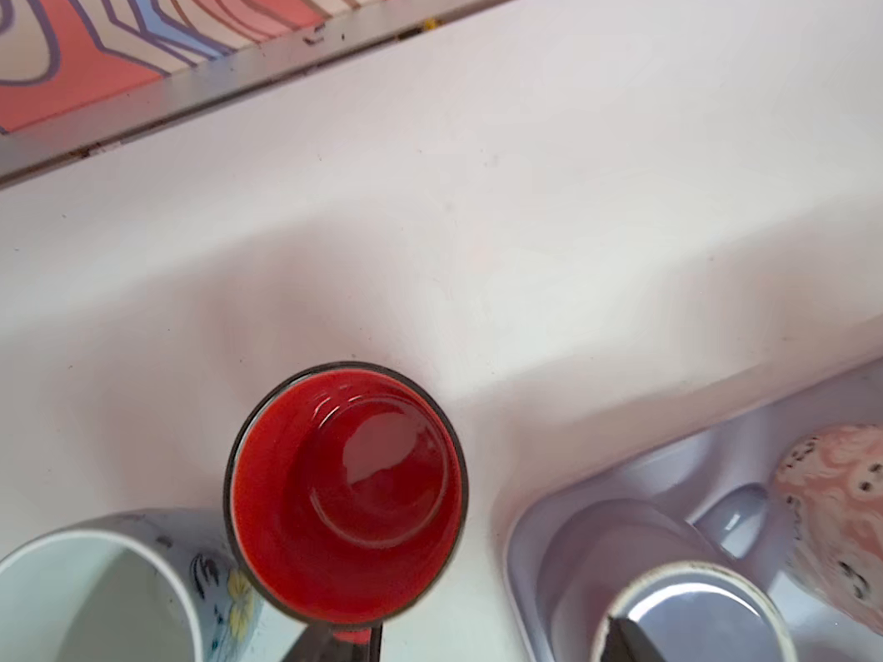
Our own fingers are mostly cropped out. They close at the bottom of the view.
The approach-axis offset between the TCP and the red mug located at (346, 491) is 0.160 m.
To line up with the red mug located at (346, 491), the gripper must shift left.
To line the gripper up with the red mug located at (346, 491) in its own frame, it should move 0.060 m left and 0.104 m down.
